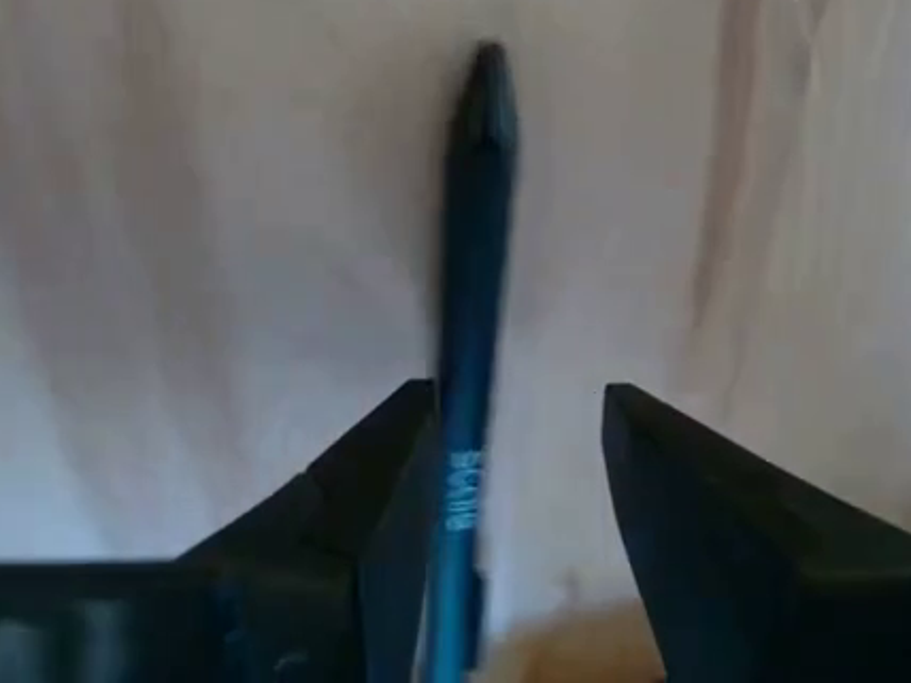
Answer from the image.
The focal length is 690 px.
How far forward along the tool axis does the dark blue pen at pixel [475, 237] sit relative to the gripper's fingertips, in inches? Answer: Around 0.3 in.
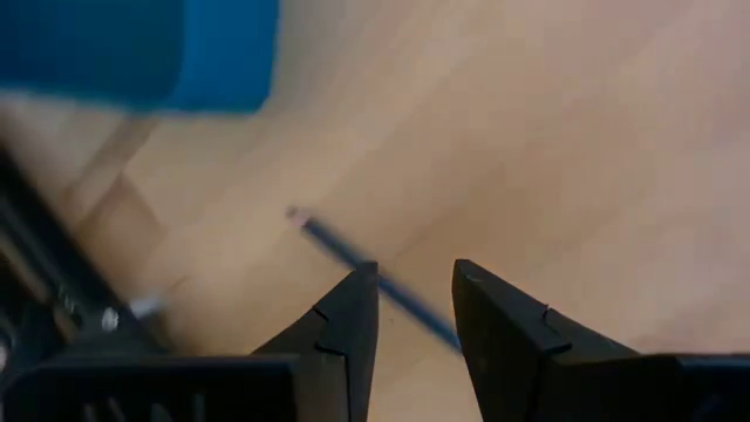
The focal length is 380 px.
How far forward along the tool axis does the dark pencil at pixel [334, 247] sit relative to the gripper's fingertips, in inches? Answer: Around 3.2 in.
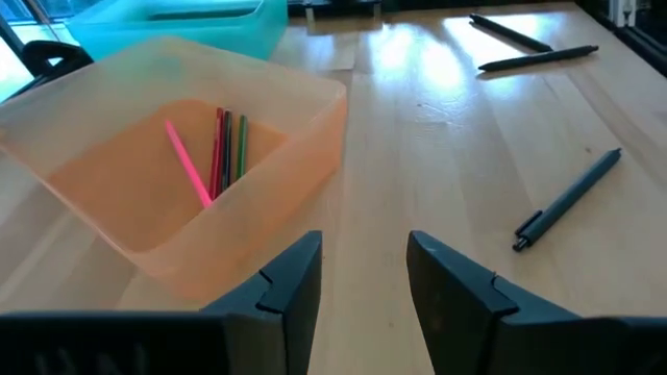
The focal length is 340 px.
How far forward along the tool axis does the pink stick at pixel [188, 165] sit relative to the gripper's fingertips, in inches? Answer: Around 7.9 in.
